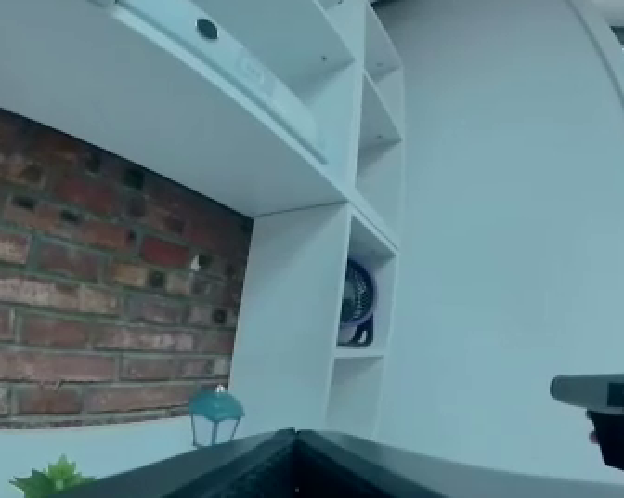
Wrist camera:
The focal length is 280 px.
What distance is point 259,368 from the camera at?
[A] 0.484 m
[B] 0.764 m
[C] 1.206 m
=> [A]
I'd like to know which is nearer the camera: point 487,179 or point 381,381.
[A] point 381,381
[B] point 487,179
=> [A]
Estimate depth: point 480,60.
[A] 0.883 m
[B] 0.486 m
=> [A]
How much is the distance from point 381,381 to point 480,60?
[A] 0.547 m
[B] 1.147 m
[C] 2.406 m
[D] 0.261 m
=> [B]
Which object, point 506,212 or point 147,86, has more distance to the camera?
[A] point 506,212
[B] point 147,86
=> [A]
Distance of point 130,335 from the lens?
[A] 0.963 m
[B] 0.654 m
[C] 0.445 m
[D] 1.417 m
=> [C]
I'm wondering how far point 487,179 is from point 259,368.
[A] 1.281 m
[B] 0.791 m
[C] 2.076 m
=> [B]
